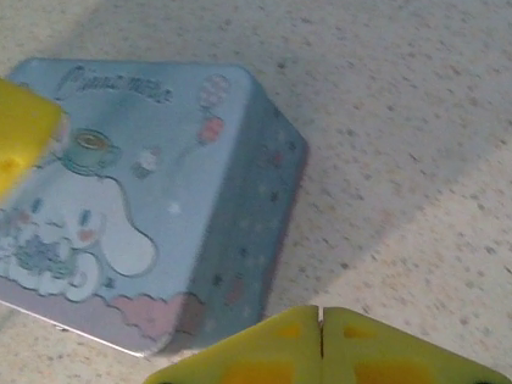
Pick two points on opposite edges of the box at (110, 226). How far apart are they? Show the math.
Physical size ≈ 12.8 cm
Endpoints: (71, 328), (174, 62)
Size in pixels = sqrt((174 - 71)^2 + (328 - 62)^2) = 285 px
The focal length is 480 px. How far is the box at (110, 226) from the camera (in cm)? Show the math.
Depth = focal length * physical size / size in pixels = 480 * 12.8 / 285 = 21.6 cm
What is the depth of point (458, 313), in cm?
21.6
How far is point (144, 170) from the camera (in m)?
0.216
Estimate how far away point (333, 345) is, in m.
0.074
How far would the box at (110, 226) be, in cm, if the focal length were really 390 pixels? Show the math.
Depth = focal length * physical size / size in pixels = 390 * 12.8 / 285 = 17.5 cm
